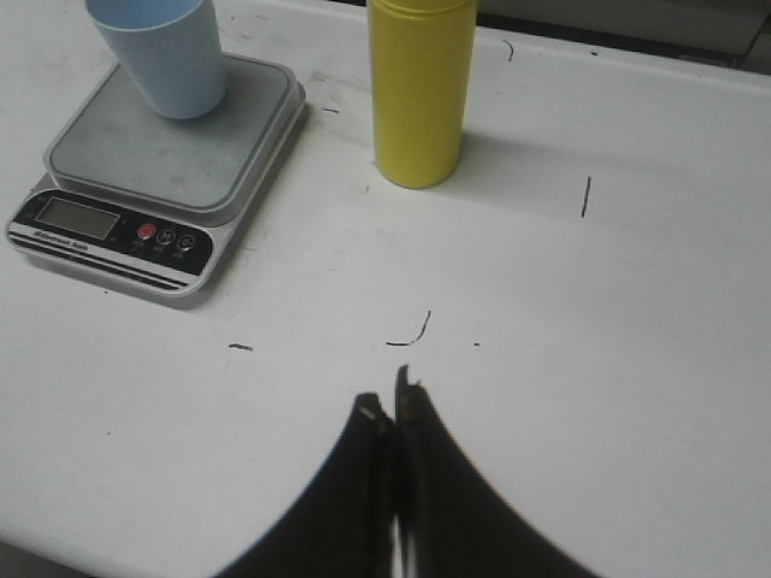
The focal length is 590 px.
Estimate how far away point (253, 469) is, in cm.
33.4
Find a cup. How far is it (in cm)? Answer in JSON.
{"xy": [164, 41], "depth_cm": 35.4}
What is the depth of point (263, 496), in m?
0.33
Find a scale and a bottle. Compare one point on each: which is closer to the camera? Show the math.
Scale: pixel (142, 198), depth ≈ 39.3 cm
Bottle: pixel (422, 39), depth ≈ 32.9 cm
Compare the depths: 32.9 < 39.3
Answer: bottle
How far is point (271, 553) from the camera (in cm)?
6.5
